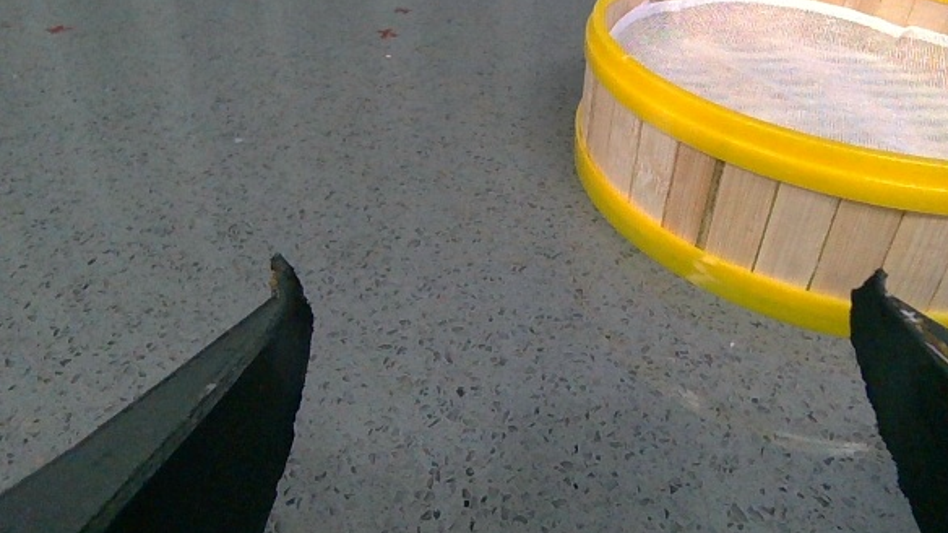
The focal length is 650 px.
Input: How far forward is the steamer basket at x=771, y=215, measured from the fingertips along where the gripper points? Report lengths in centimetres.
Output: Roughly 9.2 centimetres.
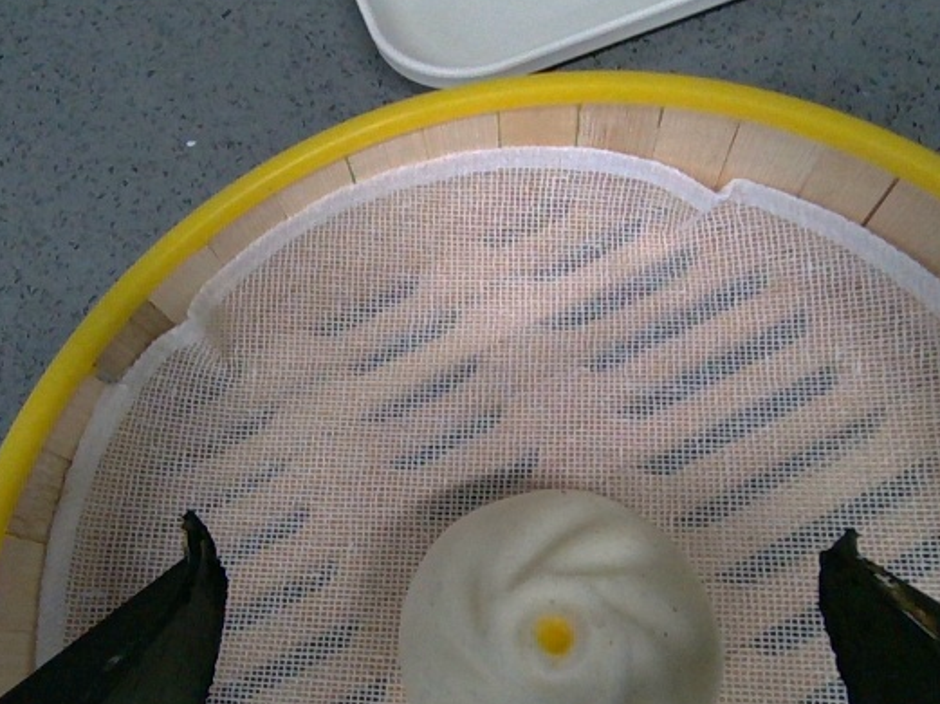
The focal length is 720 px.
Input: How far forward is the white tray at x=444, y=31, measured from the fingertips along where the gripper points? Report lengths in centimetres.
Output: Roughly 19.3 centimetres.
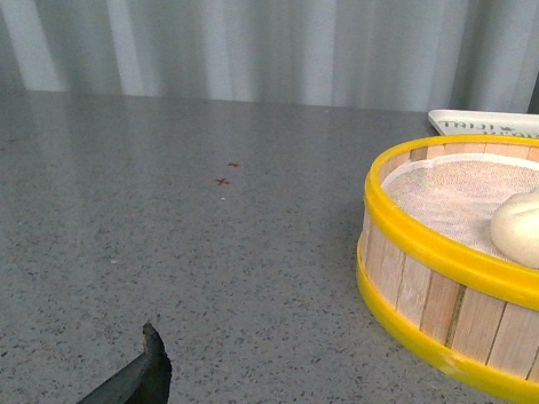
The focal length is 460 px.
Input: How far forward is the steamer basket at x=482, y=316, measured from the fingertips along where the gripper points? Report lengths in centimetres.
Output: Roughly 8.4 centimetres.
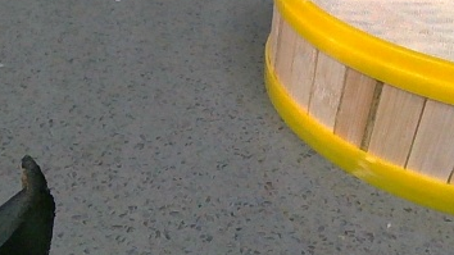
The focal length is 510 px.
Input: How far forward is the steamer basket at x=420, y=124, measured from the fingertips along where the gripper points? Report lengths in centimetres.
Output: Roughly 9.4 centimetres.
